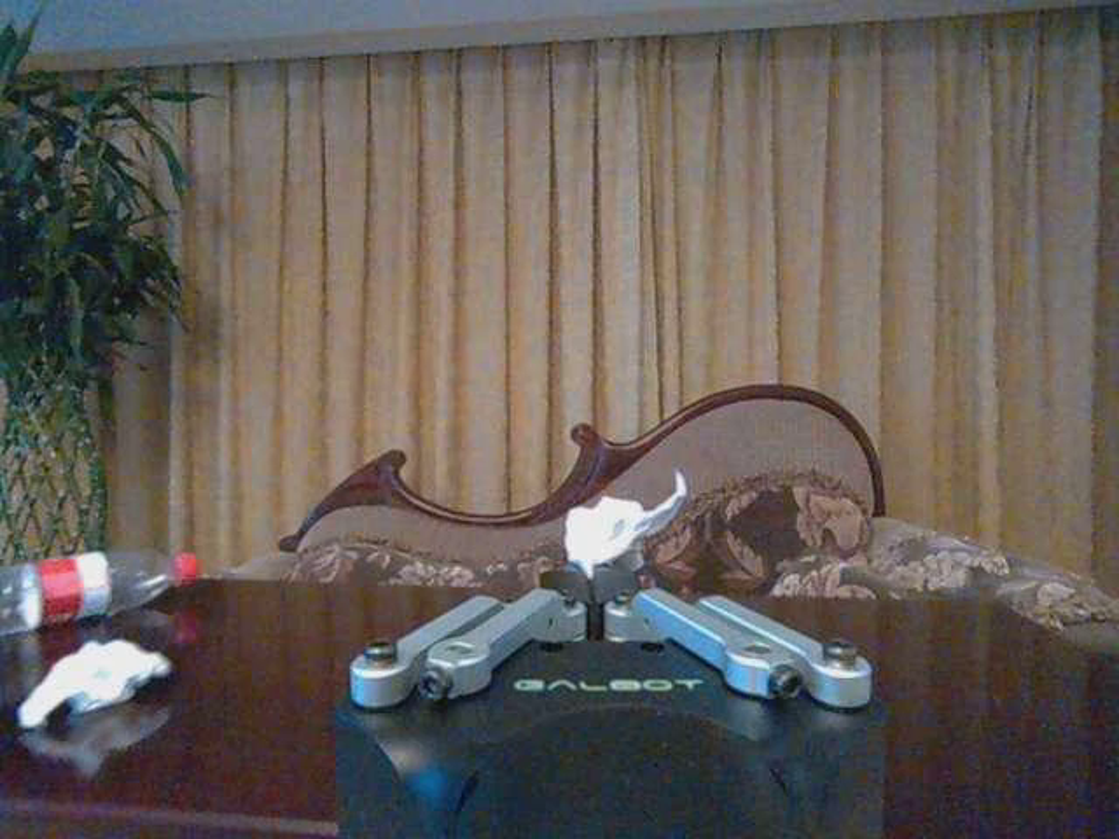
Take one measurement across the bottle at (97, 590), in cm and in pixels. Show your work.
True size ~ 6.1 cm
Edge pixels: (90, 553), (102, 615)
Apparent size = sqrt((102 - 90)**2 + (615 - 553)**2) = 63 px
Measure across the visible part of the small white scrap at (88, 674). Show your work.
True size ~ 4.2 cm
Edge pixels: (81, 647), (98, 706)
Apparent size = sqrt((98 - 81)**2 + (706 - 647)**2) = 61 px
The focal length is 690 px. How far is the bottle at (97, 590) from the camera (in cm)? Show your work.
Depth = focal length * true size / apparent size = 690 * 6.1 / 63 = 66.8 cm
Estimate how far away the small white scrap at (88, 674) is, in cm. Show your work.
Depth = focal length * true size / apparent size = 690 * 4.2 / 61 = 47.5 cm
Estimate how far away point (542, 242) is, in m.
2.475
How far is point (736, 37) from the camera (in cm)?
243.7
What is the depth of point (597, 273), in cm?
243.7
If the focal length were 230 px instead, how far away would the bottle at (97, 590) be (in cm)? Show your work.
Depth = focal length * true size / apparent size = 230 * 6.1 / 63 = 22.3 cm
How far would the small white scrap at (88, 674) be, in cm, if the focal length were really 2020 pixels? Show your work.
Depth = focal length * true size / apparent size = 2020 * 4.2 / 61 = 139.1 cm
